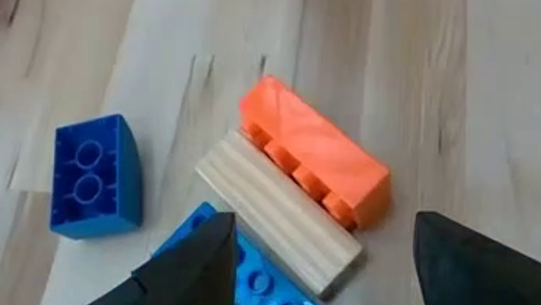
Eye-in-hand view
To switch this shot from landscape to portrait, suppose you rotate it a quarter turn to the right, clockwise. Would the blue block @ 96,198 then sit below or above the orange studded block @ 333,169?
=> above
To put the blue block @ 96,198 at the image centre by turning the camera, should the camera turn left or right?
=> left
